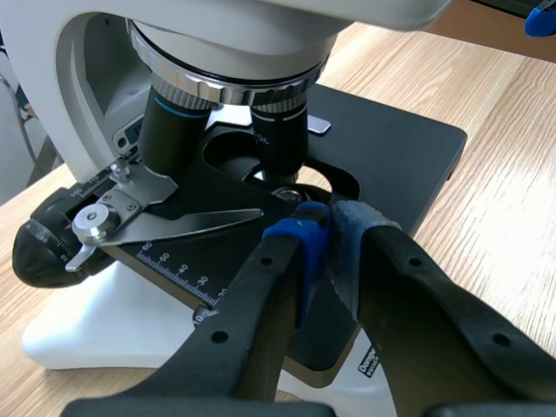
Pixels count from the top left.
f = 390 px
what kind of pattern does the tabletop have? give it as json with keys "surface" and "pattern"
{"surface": "tabletop", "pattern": "wood grain"}
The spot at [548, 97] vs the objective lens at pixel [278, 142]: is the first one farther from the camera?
yep
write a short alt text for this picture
gripper fingertips at a microscope stage
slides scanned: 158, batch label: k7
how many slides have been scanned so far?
158 slides have been scanned so far.
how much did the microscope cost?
can't tell from the photo
